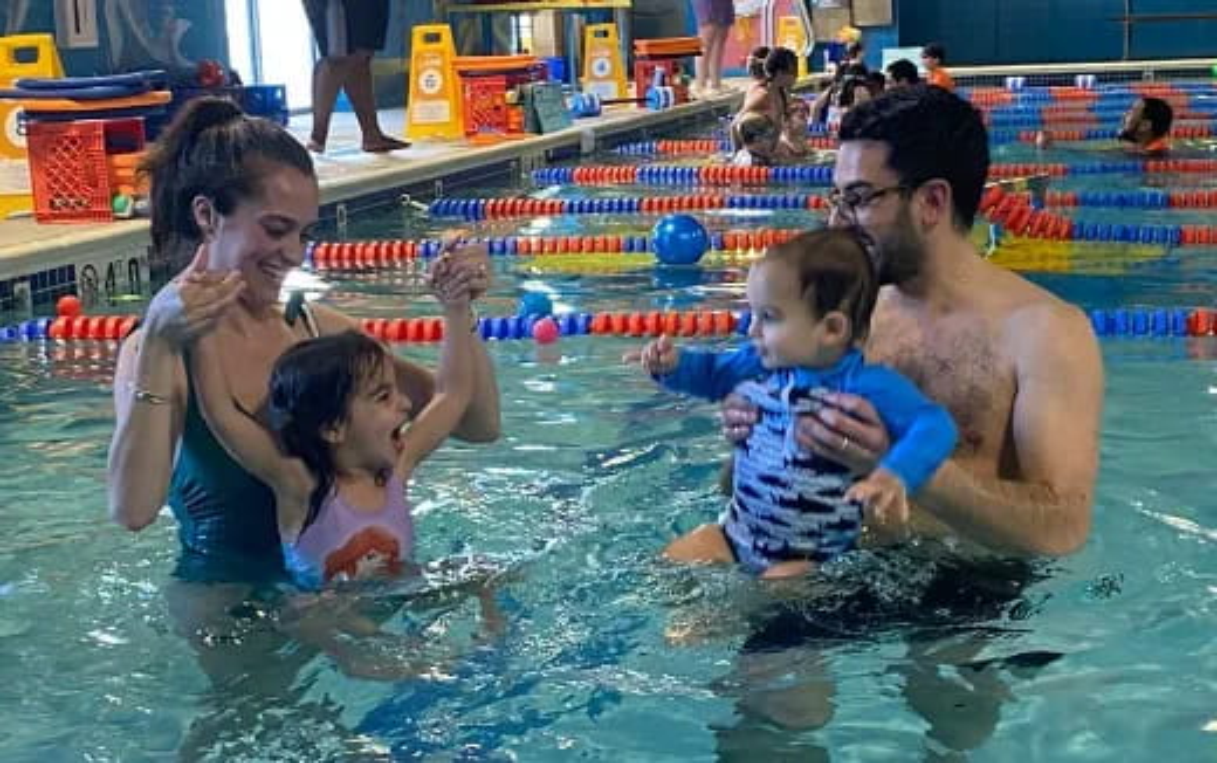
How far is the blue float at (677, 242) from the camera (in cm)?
851.6
